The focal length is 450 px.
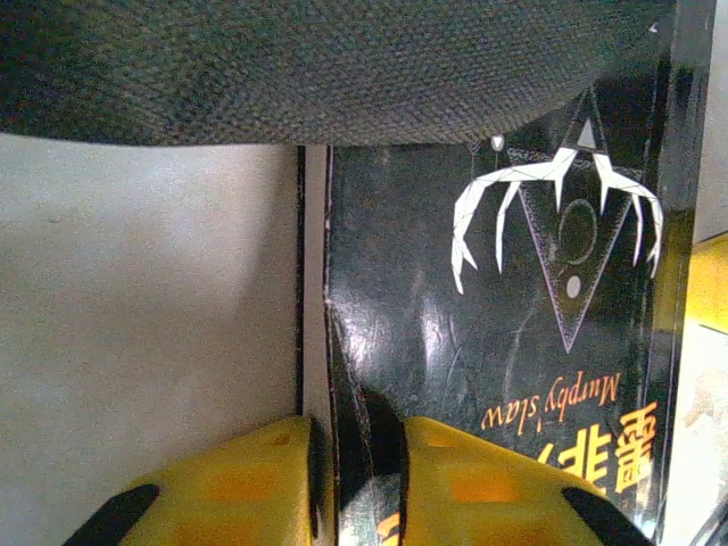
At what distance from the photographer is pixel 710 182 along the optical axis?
18.9 cm

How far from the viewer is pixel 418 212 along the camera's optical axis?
0.287ft

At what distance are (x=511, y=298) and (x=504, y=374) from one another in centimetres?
1.8

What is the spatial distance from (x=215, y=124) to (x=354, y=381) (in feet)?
0.164

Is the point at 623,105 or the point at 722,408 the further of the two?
the point at 722,408

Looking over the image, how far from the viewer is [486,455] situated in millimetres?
73

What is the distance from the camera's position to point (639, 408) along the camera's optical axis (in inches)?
5.59

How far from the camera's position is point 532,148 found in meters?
0.103

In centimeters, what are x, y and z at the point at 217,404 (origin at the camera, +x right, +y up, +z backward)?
(-2.7, -2.5, -8.6)

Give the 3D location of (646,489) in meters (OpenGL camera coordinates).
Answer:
(0.099, -0.072, -0.150)

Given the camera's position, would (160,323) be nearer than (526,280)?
Yes

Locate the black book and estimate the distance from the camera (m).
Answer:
(501,342), 0.104 m

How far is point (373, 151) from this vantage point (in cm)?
8.1

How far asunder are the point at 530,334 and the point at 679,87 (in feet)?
0.323

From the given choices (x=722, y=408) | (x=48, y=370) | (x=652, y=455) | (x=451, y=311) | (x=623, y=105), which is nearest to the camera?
(x=48, y=370)

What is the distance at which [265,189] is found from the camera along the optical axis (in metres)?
0.086

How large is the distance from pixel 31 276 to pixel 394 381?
6.4 centimetres

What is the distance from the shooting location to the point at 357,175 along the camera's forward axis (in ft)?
0.262
